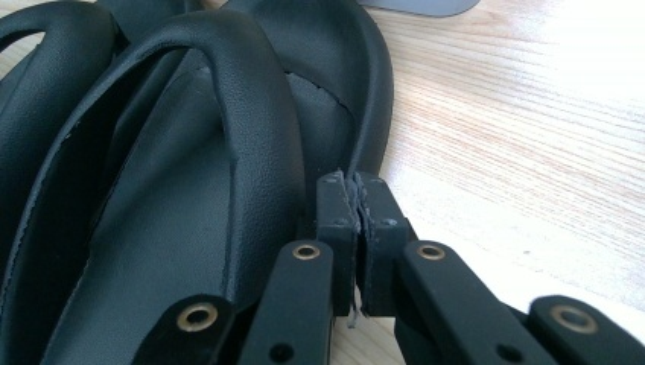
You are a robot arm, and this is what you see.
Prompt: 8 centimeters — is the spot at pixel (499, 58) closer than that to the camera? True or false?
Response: False

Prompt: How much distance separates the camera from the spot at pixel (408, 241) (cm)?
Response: Approximately 7.7 centimeters

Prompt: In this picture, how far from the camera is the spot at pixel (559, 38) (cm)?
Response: Approximately 15.3 centimeters

